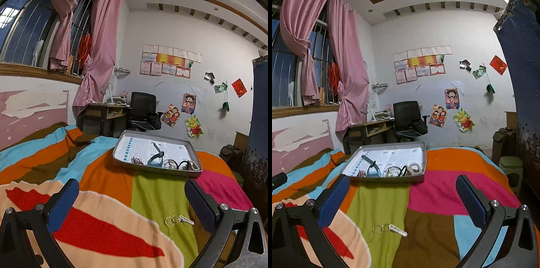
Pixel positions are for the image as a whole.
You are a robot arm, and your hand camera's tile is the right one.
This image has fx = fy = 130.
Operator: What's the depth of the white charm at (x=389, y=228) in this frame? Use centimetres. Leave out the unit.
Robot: 27.8
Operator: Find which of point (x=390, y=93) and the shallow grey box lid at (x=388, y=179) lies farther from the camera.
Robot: point (x=390, y=93)
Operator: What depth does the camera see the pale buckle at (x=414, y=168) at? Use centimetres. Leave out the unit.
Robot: 45.4
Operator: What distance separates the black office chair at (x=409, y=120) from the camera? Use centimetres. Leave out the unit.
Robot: 207.3
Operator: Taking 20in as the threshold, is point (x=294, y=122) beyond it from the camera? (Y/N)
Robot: Y.
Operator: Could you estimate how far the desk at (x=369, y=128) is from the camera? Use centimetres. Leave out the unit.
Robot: 149.9
